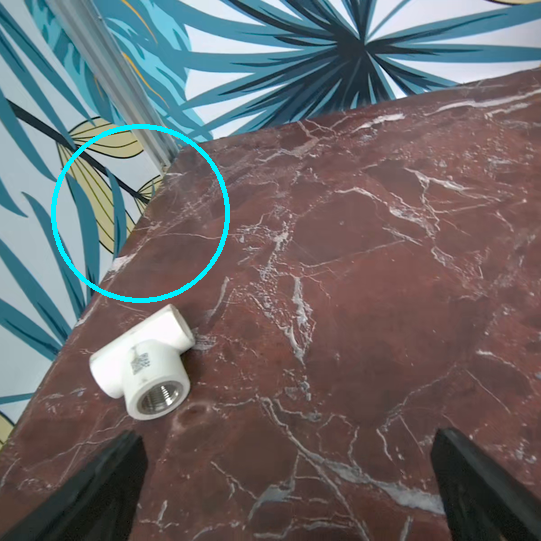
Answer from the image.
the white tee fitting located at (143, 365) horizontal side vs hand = left
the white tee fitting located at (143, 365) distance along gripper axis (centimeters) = 8.1
